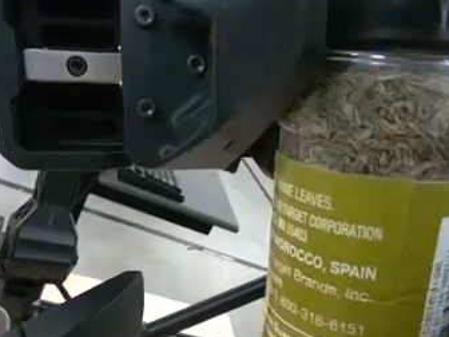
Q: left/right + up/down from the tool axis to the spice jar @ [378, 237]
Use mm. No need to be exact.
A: 12 right; 25 up
